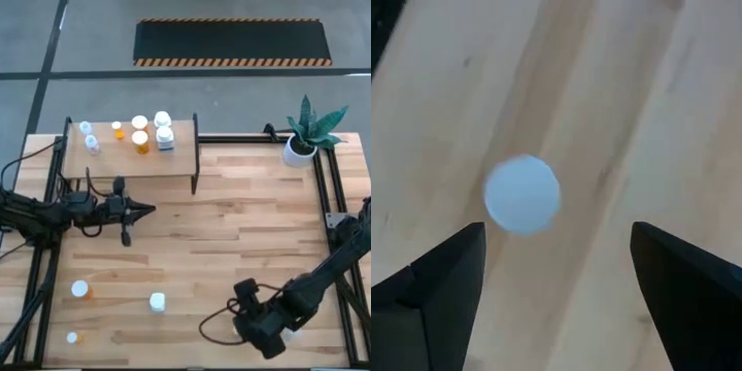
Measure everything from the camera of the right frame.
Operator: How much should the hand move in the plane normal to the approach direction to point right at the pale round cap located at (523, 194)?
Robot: left by 0.6 in, up by 0.5 in
